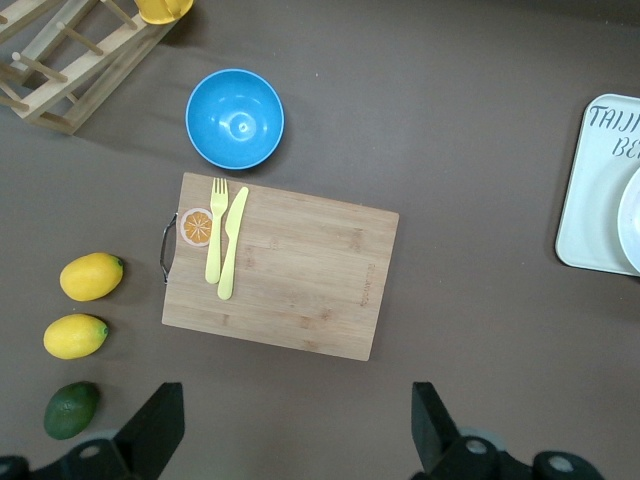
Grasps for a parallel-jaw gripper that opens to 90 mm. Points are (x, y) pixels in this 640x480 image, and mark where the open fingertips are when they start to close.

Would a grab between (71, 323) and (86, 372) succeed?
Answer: No

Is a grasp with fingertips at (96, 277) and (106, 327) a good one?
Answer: No

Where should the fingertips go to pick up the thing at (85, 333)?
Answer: [[64, 308], [95, 357]]

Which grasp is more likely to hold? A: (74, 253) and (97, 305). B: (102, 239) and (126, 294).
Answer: A

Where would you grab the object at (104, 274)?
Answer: [[85, 248], [106, 302]]

